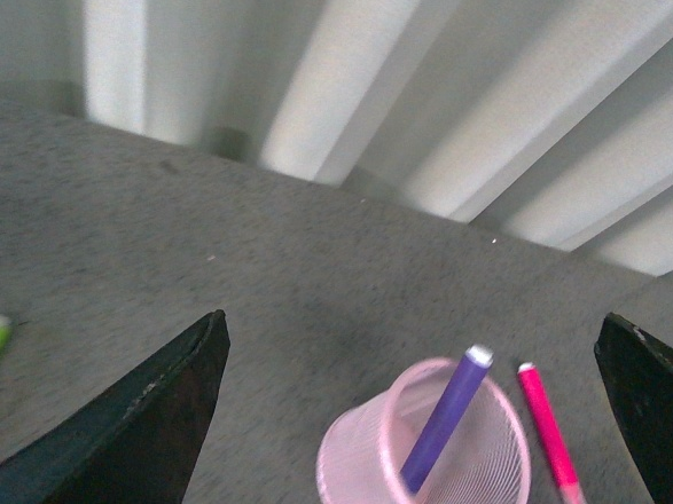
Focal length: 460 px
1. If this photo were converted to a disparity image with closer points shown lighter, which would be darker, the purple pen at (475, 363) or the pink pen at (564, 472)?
The pink pen
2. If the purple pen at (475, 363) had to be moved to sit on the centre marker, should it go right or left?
Left
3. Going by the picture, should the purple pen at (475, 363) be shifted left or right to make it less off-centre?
Left
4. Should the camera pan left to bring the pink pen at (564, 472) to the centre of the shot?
No
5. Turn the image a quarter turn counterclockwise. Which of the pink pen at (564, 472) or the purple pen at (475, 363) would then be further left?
The purple pen
